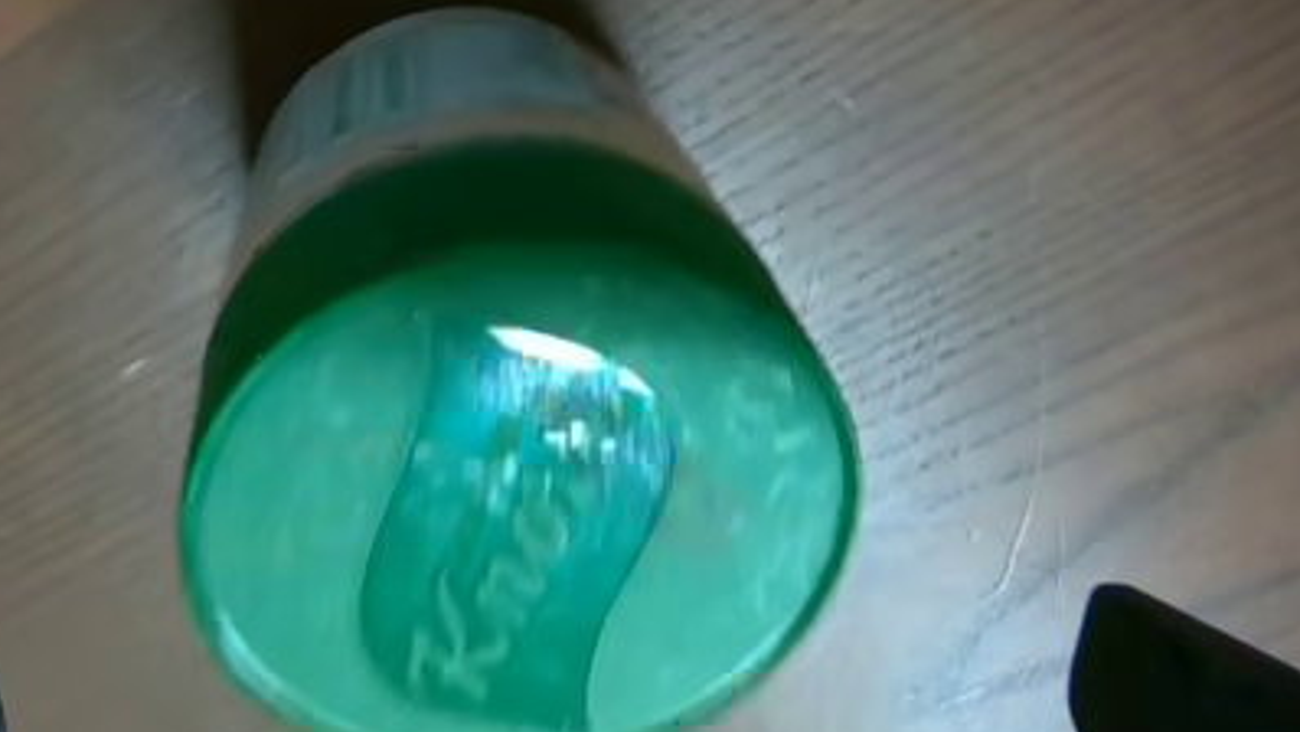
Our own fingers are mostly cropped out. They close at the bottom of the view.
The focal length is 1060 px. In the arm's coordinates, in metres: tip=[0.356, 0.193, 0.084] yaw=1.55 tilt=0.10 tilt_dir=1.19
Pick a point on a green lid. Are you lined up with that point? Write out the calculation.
Green lid: pixel (520, 485)
Spot straight below the gripper: (501, 622)
Error right in the image ≈ 0.003 m
Error up in the image ≈ 0.016 m
Image right, in the arm's axes = (cos(yaw), sin(yaw)) = (cos(1.55), sin(1.55)) = (0.021, 1.000)
Image up, in the arm's axes = (-sin(yaw), cos(yaw)) = (-1.000, 0.021)
Move = error right * image right + error up * image up = 0.003 * (0.021, 1.000) + 0.016 * (-1.000, 0.021) = (-0.016, 0.003) m
Goal = tip + move = (0.356, 0.193) + (-0.016, 0.003) = (0.340, 0.196) m
Length of the move = sqrt((-0.016)^2 + 0.003^2) = 0.016 m
Lined up (within 0.02 m)? 0.016 < 0.02, so yes
